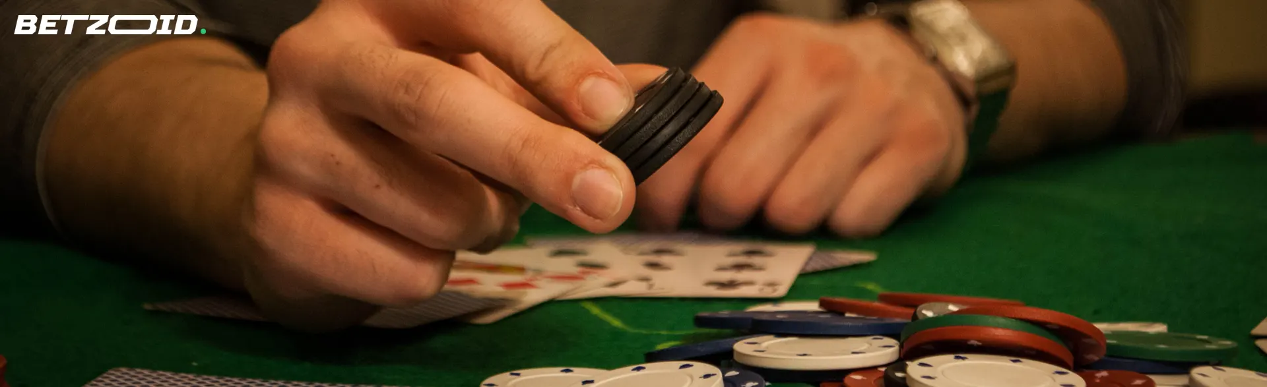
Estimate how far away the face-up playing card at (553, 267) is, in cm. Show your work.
Endpoints: (457, 269), (627, 258)
Actual span ≈ 4.7 cm
Span in pixels = √((627 − 457)² + (269 − 258)²) = 170 px
Focal length ≈ 2400 px
Distance from the camera = focal length × actual span ÷ span in pixels = 2400 × 4.7 ÷ 170 = 66.4 cm
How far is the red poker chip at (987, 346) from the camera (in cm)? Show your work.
Endpoints: (902, 343), (1071, 353)
Actual span ≈ 3.8 cm
Span in pixels = √((1071 − 902)² + (353 − 343)²) = 169 px
Distance from the camera = focal length × actual span ÷ span in pixels = 2400 × 3.8 ÷ 169 = 54.0 cm
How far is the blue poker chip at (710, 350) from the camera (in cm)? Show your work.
Endpoints: (650, 351), (758, 335)
Actual span ≈ 2.5 cm
Span in pixels = √((758 − 650)² + (351 − 335)²) = 109 px
Distance from the camera = focal length × actual span ÷ span in pixels = 2400 × 2.5 ÷ 109 = 55.0 cm
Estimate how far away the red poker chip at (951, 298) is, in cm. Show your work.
Endpoints: (877, 298), (1024, 305)
Actual span ≈ 3.6 cm
Span in pixels = √((1024 − 877)² + (305 − 298)²) = 147 px
Distance from the camera = focal length × actual span ÷ span in pixels = 2400 × 3.6 ÷ 147 = 58.8 cm
